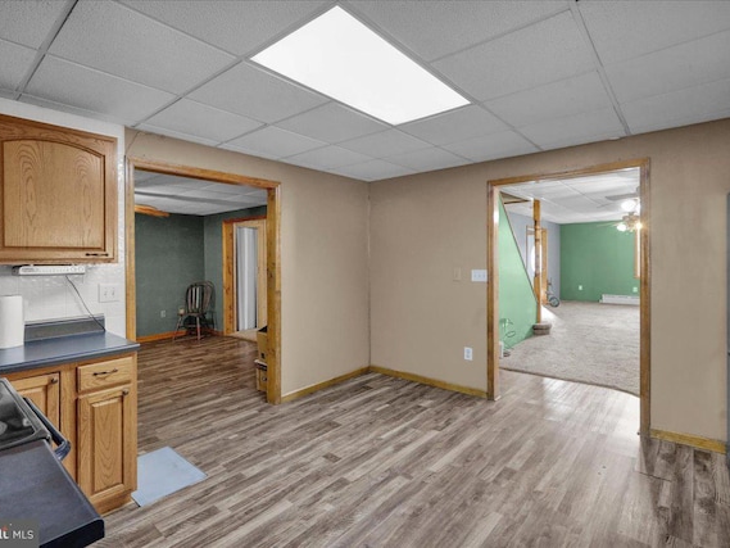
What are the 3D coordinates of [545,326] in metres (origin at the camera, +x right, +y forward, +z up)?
(3.21, 7.17, -0.93)

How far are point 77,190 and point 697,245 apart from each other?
415cm

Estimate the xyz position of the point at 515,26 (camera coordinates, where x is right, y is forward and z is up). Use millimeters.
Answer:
(620, 1669, 1023)

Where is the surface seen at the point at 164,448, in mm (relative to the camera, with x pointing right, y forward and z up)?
(-1479, 2956, -1290)

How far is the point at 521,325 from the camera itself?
676 cm

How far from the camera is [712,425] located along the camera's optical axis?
290 cm

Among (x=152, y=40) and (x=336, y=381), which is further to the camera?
(x=336, y=381)

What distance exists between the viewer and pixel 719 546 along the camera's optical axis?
6.43 feet

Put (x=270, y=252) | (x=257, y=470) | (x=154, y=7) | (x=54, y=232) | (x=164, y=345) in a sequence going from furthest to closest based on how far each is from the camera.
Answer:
(x=164, y=345) → (x=270, y=252) → (x=257, y=470) → (x=54, y=232) → (x=154, y=7)

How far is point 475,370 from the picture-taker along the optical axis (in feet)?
13.5

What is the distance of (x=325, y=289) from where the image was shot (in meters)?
4.42

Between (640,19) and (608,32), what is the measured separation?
4.6 inches

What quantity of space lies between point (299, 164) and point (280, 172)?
0.22m

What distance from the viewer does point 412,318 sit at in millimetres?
4612

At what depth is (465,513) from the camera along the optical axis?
2.22 metres

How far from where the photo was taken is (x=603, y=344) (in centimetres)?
629

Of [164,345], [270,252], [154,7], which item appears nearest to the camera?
[154,7]

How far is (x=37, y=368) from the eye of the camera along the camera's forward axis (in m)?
1.95

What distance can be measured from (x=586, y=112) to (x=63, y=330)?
365 centimetres

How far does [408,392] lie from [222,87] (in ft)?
10.8

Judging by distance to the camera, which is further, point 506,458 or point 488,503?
point 506,458

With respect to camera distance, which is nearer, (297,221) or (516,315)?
(297,221)

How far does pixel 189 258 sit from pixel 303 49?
646 cm
